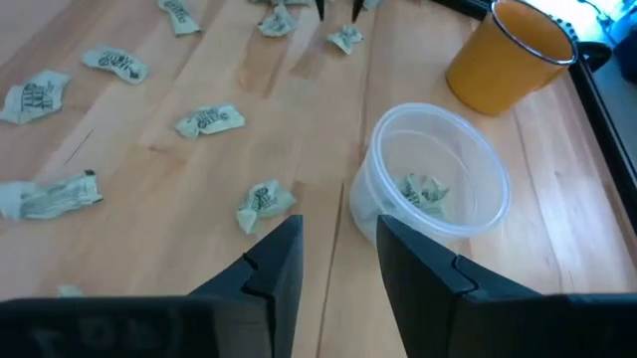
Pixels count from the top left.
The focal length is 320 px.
measured depth of the spot at <616, 26>: 120.2 inches
est. distance the spot at <511, 224> to the spot at <527, 147>: 5.1 inches
the spot at <527, 147> depth from viewpoint: 15.8 inches
depth at the spot at <511, 224>: 12.9 inches
range to the spot at <291, 32>: 15.1 inches
the spot at <56, 255> distance from viewpoint: 8.1 inches
